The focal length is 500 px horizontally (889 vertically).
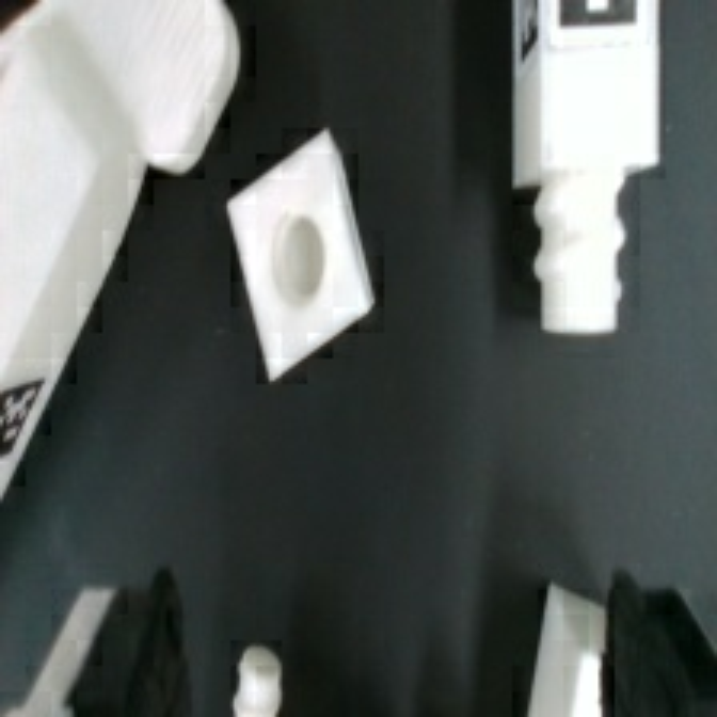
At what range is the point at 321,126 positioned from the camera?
0.552 feet

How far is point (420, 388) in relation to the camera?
0.171 meters

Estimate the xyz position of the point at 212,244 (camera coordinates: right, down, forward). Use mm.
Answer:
(-51, -21, 172)

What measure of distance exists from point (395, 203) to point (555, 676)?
101 mm

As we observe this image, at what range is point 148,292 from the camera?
174 millimetres

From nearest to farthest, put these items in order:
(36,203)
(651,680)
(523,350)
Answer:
(651,680) → (36,203) → (523,350)

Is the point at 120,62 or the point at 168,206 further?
the point at 168,206

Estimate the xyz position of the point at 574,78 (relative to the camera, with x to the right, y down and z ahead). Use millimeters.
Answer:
(56, -41, 135)

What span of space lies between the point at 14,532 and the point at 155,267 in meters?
0.075

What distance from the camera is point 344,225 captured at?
13.9 cm

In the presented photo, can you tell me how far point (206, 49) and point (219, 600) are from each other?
0.338ft

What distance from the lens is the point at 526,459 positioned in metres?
0.170

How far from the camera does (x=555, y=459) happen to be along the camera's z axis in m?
0.169

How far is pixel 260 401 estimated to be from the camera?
174 millimetres

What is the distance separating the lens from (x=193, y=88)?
149 mm

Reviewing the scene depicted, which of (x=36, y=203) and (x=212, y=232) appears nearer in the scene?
(x=36, y=203)

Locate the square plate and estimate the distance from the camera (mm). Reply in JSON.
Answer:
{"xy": [305, 251], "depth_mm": 148}

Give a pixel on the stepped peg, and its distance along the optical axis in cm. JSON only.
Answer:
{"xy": [577, 177], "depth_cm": 13.9}

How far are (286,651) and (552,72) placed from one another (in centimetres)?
13.4
